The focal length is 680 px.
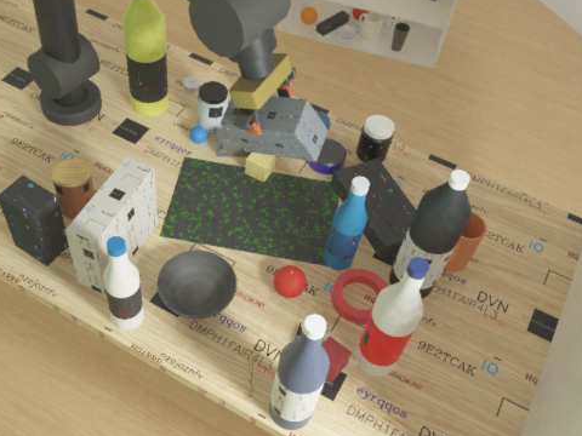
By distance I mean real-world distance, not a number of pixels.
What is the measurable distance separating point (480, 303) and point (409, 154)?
40.3 cm

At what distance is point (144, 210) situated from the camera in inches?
50.45

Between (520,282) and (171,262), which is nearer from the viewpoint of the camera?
(171,262)

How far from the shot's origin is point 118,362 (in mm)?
2055

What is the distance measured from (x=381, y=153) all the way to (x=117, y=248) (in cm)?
68.9

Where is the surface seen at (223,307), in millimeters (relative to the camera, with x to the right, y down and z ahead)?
(-125, 165, 1240)

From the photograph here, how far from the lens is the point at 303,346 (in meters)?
0.955

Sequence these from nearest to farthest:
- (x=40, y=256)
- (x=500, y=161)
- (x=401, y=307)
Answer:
(x=401, y=307)
(x=40, y=256)
(x=500, y=161)

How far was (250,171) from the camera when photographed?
147.1 centimetres

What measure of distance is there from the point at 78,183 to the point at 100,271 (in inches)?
7.66

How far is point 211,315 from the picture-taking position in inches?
47.42

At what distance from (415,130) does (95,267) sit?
1.928m

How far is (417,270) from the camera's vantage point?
3.288ft

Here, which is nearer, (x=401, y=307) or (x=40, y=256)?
(x=401, y=307)

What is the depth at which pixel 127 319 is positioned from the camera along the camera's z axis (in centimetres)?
118.5

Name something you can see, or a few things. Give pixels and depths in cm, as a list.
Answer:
- bottle (146, 53): 142.4 cm
- jar (211, 105): 147.8 cm
- bowl (197, 284): 129.1 cm

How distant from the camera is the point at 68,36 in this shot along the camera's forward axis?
136.6 cm

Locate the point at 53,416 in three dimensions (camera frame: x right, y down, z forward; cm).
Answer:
(-69.7, 58.3, 192.6)
